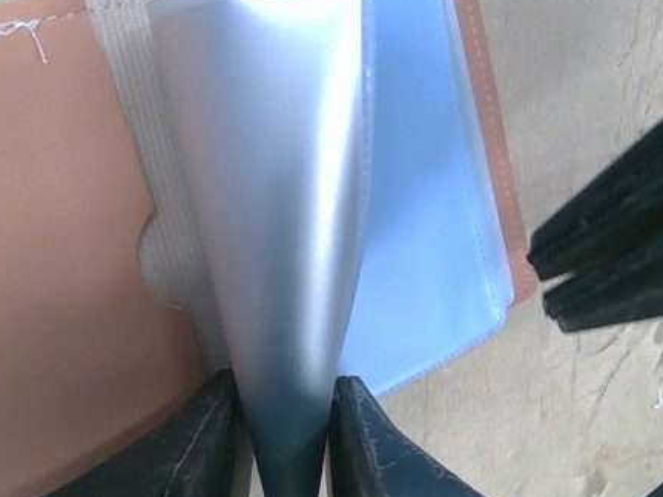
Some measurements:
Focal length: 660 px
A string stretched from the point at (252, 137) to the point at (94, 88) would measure 2 in.
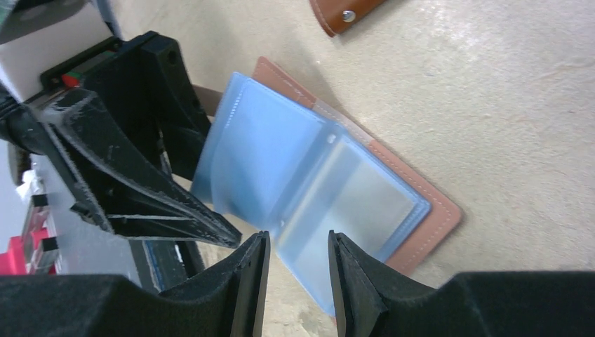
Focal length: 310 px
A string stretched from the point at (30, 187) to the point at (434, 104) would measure 36 in.
